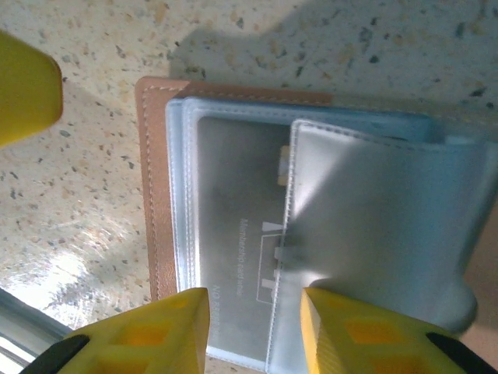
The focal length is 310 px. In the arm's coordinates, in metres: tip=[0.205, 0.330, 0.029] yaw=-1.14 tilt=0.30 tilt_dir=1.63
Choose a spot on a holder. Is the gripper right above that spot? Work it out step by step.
Holder: pixel (154, 195)
Spot straight below the gripper: (258, 292)
Error right in the picture ≈ -0.042 m
Error up in the picture ≈ 0.025 m
Picture right, in the arm's axes = (cos(yaw), sin(yaw)) = (cos(-1.14), sin(-1.14)) = (0.418, -0.909)
Picture up, in the arm's axes = (-sin(yaw), cos(yaw)) = (0.909, 0.418)
Move = error right * picture right + error up * picture up = -0.042 * (0.418, -0.909) + 0.025 * (0.909, 0.418) = (0.005, 0.049) m
Target = tip + move = (0.205, 0.330) + (0.005, 0.049) = (0.210, 0.379) m
Distance to move = sqrt(0.005^2 + 0.049^2) = 0.049 m
Lined up (within 0.02 m)? 0.049 >= 0.02, so no
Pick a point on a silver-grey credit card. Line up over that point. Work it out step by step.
Silver-grey credit card: pixel (233, 226)
Spot straight below the gripper: (258, 292)
Error right in the picture ≈ -0.007 m
Error up in the picture ≈ 0.022 m
Picture right, in the arm's axes = (cos(yaw), sin(yaw)) = (cos(-1.14), sin(-1.14)) = (0.418, -0.909)
Picture up, in the arm's axes = (-sin(yaw), cos(yaw)) = (0.909, 0.418)
Move = error right * picture right + error up * picture up = -0.007 * (0.418, -0.909) + 0.022 * (0.909, 0.418) = (0.017, 0.016) m
Target = tip + move = (0.205, 0.330) + (0.017, 0.016) = (0.222, 0.346) m
Distance to move = sqrt(0.017^2 + 0.016^2) = 0.023 m
Lined up before moving (within 0.02 m)? 0.023 >= 0.02, so no
